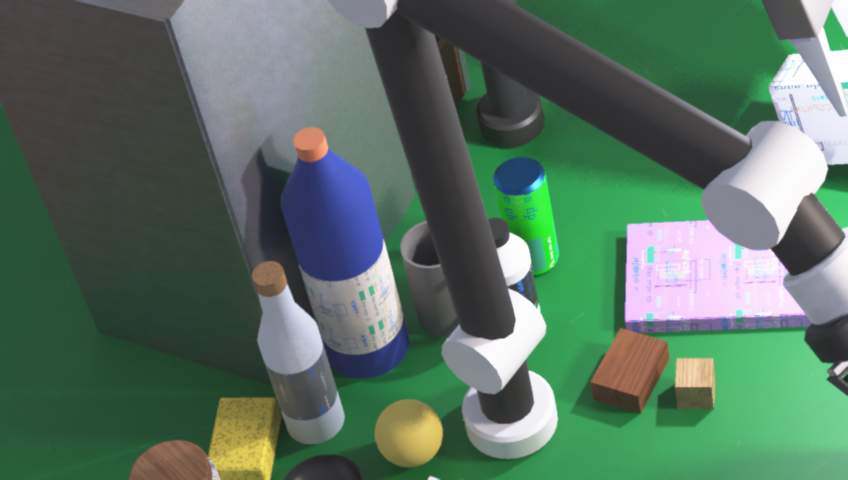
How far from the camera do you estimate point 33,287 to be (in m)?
2.45

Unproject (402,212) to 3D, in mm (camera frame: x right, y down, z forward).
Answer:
(-24, -30, 2427)

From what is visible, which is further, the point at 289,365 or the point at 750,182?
the point at 289,365

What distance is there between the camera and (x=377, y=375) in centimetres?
228.5

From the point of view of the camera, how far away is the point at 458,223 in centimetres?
197.0

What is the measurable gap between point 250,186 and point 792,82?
586 mm

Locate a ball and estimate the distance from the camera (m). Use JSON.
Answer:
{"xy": [408, 433], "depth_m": 2.155}

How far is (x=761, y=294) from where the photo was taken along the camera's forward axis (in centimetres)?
225.1

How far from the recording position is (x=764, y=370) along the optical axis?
221.1cm

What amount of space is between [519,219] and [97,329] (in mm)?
477

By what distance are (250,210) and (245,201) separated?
0.63 inches

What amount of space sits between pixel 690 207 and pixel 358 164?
1.188ft

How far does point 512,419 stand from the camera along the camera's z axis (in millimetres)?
2169

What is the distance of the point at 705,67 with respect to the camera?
2.51 m

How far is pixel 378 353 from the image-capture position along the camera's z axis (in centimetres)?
226.2

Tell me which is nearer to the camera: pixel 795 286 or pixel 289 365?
pixel 795 286

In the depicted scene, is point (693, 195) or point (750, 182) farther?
point (693, 195)

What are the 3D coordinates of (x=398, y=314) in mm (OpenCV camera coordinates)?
(-26, 76, 2260)

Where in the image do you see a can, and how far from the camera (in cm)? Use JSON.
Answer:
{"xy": [528, 209], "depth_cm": 226.1}
